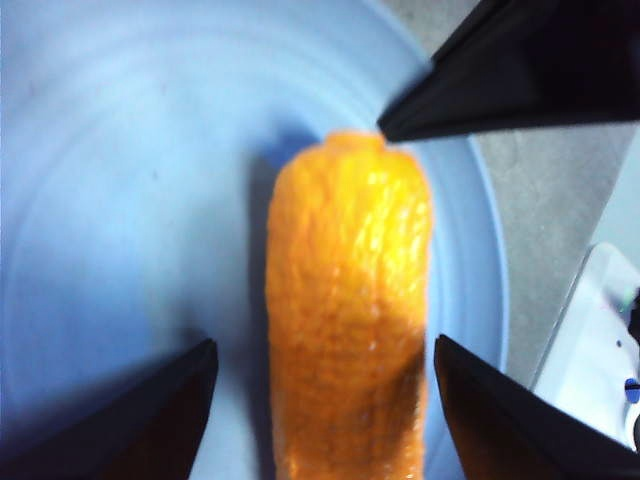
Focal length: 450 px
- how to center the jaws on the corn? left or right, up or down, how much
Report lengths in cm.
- Right 0.3 cm, up 1.4 cm
